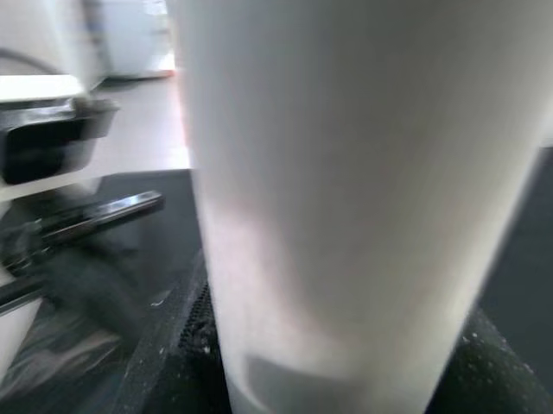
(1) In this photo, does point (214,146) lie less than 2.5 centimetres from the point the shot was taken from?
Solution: no
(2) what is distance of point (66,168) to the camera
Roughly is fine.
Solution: Estimated at 16 centimetres.
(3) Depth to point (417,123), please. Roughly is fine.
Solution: That's 4 centimetres.
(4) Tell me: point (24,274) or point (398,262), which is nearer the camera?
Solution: Closer: point (398,262)
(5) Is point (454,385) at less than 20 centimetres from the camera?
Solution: yes
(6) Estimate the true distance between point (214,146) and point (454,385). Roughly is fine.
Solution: 6 centimetres or so.
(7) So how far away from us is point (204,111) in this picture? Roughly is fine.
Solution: It's 5 centimetres away.
